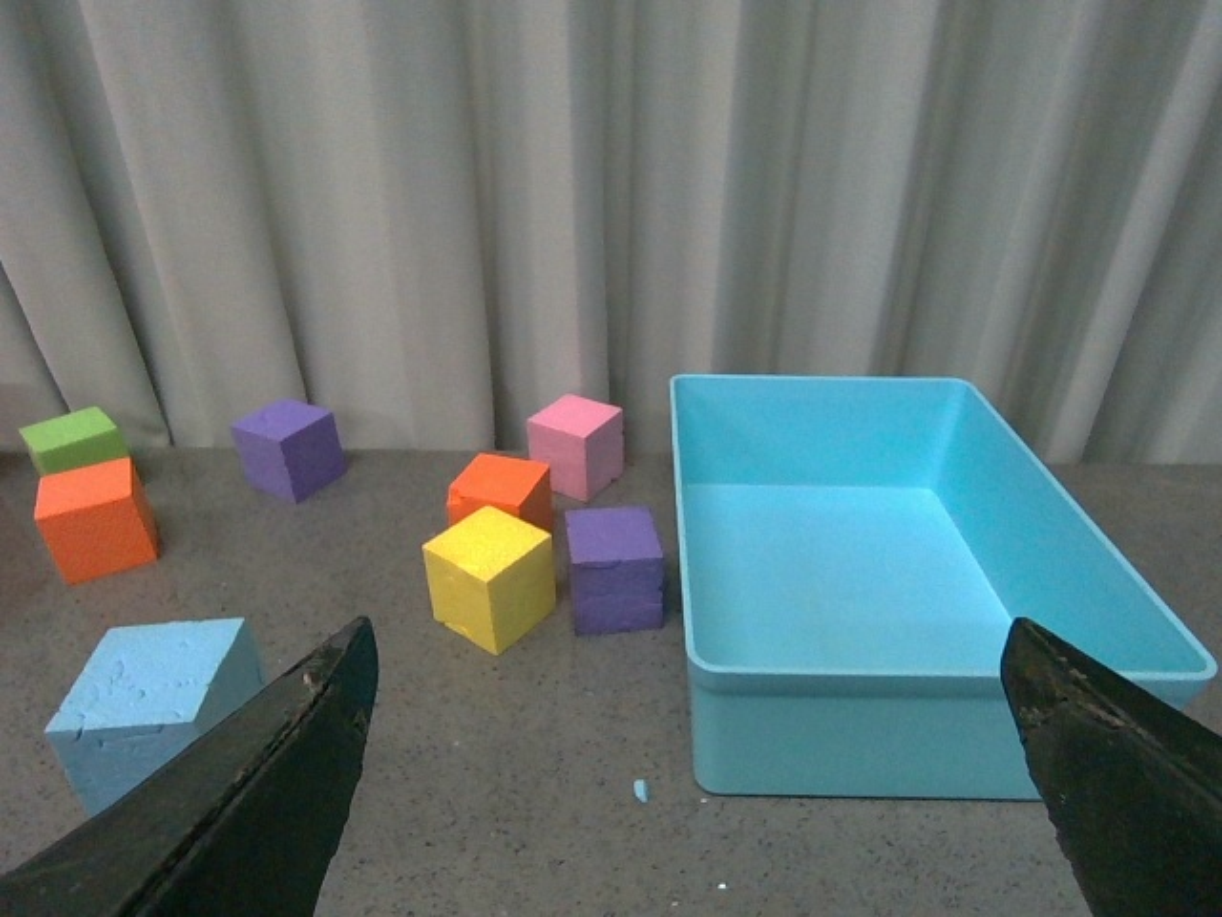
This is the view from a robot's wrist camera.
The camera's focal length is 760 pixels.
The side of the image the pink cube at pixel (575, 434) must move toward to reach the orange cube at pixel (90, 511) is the left.
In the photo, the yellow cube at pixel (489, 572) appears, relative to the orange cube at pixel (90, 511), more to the right.
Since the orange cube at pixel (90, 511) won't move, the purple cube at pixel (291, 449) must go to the left in the image to meet it.
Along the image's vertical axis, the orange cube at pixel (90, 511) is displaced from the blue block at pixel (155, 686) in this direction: up.
